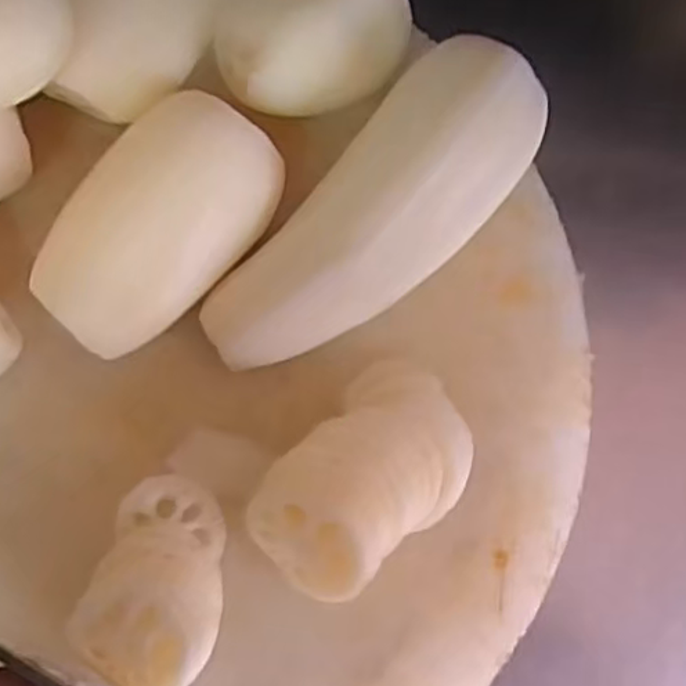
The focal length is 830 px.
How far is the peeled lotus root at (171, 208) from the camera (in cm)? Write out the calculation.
Edge pixels: (253, 124), (56, 321)
True span: about 12.8 cm
Span in pixels = sqrt((253 - 56)^2 + (321 - 124)^2) = 279 px
Distance = focal length * true span / span in pixels = 830 * 12.8 / 279 = 38.1 cm
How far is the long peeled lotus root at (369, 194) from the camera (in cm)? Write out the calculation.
Edge pixels: (511, 48), (230, 369)
True span: about 20.5 cm
Span in pixels = sqrt((511 - 230)^2 + (369 - 48)^2) = 427 px
Distance = focal length * true span / span in pixels = 830 * 20.5 / 427 = 39.8 cm
